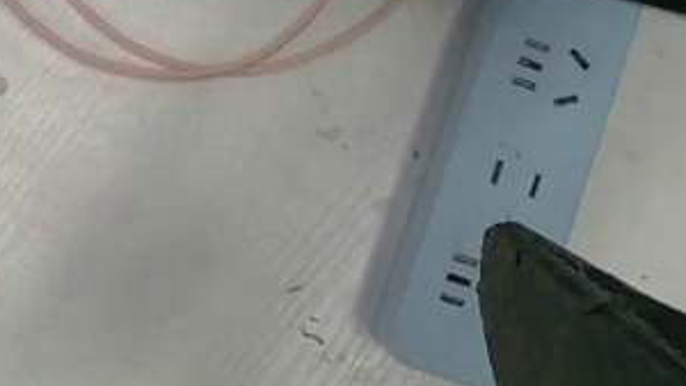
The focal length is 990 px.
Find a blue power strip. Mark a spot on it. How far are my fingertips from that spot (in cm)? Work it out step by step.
Where the fingertips would meet: at (184, 239), depth ≈ 14.9 cm
Blue power strip: at (517, 142), depth ≈ 30.3 cm
Ahead = object depth − fingertip depth = 30.3 − 14.9 = 15.4 cm
Right of the fingertips ≈ 9.7 cm
Down from the fingertips ≈ -1.2 cm
Total distance = √(ahead² + right² + down²) = √(15.4² + 9.7² + (-1.2)²) = 18.2 cm
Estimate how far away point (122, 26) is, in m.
0.32
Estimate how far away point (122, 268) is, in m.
0.32
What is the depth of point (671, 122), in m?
0.34
